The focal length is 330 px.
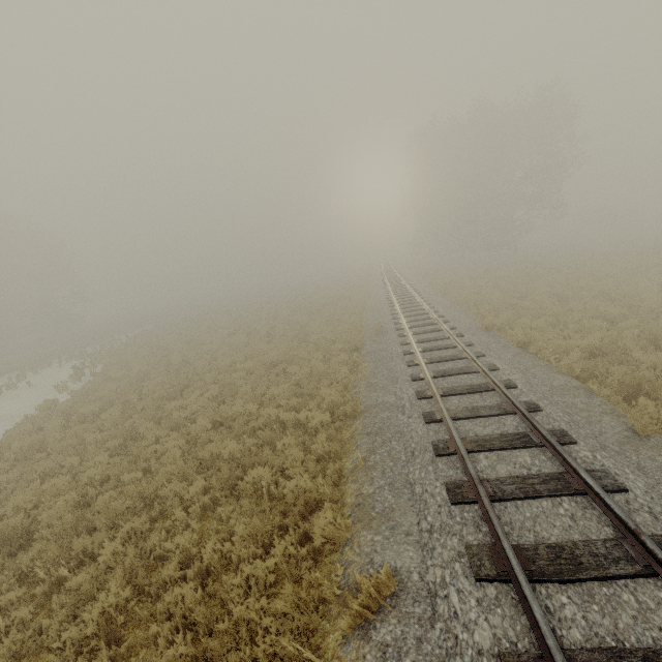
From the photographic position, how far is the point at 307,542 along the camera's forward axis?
586 cm

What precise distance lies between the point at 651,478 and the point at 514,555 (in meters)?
3.04

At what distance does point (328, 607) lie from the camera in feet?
15.0

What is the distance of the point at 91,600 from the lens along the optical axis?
17.0 feet

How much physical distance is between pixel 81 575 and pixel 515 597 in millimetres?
6620

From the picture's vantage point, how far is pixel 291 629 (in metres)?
4.31

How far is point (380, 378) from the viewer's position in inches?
434

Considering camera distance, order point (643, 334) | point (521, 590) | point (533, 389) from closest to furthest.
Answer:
point (521, 590) → point (533, 389) → point (643, 334)

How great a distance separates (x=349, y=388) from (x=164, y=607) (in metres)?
7.50

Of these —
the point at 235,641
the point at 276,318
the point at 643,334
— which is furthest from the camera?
the point at 276,318

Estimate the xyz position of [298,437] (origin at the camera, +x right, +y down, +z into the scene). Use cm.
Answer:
(-91, 295, 920)

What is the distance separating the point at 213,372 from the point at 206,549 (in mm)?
10712

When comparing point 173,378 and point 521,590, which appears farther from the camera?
point 173,378

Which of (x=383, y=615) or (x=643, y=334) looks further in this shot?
(x=643, y=334)

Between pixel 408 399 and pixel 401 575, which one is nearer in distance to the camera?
pixel 401 575

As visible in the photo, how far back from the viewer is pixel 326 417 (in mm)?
8945

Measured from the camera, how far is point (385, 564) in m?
4.23

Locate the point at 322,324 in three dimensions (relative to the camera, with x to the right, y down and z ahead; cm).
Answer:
(-57, -43, 2130)

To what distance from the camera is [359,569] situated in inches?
185

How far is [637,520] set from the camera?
14.3 ft
